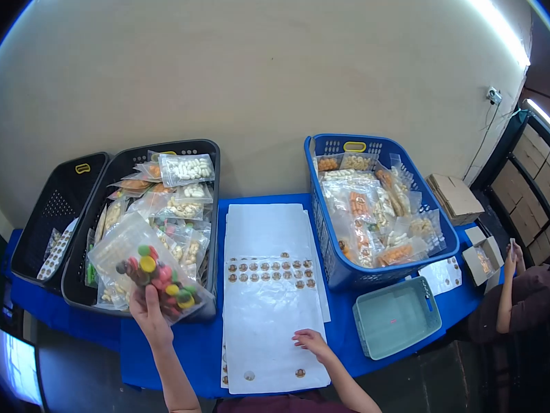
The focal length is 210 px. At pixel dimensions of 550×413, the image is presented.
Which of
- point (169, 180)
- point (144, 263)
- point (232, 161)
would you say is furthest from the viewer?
point (232, 161)

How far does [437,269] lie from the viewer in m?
0.754

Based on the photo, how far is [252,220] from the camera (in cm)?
87.7

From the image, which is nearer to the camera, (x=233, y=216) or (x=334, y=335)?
(x=334, y=335)

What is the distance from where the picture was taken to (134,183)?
1.780 feet

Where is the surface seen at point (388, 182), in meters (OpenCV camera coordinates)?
(0.470, -0.103, 0.786)

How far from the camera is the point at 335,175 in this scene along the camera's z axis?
0.795 metres

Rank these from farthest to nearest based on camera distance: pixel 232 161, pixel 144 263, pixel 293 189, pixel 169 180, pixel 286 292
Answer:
pixel 293 189, pixel 232 161, pixel 286 292, pixel 169 180, pixel 144 263

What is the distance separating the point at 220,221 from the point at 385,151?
0.775 metres

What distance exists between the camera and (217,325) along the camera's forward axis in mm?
592

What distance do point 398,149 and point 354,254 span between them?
0.544 meters

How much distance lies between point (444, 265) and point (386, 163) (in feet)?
1.992

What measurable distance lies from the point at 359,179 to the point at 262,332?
26.00 inches

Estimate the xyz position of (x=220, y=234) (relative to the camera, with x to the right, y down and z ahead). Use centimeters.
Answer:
(-21.8, 11.1, 82.8)

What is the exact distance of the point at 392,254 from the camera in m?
0.546

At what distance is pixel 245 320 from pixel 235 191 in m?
0.524

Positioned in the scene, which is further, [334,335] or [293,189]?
[293,189]

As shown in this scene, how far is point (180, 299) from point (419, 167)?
233.5 centimetres

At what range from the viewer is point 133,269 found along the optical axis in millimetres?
213

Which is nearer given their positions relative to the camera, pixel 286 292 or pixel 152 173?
pixel 152 173

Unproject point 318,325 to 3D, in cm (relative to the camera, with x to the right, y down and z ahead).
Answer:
(14.2, 39.0, 60.1)

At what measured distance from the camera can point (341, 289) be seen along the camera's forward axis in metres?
0.618

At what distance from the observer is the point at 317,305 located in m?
0.651
